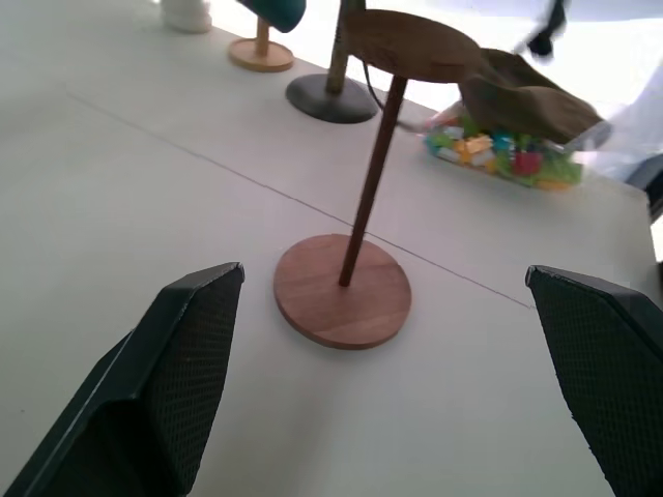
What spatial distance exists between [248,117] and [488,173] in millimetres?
309

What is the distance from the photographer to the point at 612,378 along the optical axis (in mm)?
71

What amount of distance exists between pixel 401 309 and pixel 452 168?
26.7cm

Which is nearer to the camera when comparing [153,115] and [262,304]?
[262,304]

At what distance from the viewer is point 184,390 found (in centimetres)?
6.7

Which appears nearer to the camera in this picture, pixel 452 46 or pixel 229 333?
pixel 229 333

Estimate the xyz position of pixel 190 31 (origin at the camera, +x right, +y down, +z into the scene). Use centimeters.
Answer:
(-22.3, -35.6, 66.5)

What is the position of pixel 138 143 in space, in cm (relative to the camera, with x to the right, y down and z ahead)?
(-19.6, -11.0, 42.4)

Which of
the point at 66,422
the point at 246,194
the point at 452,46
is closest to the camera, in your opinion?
the point at 66,422

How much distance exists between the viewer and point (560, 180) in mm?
501

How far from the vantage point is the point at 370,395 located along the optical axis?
0.26 m

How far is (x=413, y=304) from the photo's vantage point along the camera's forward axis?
1.075 feet

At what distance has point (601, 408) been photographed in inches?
2.88

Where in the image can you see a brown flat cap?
[528, 93]

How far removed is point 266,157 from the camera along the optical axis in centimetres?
44.7

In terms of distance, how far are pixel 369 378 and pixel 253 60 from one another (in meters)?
0.53

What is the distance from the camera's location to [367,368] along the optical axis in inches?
10.95

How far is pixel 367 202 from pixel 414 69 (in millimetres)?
91
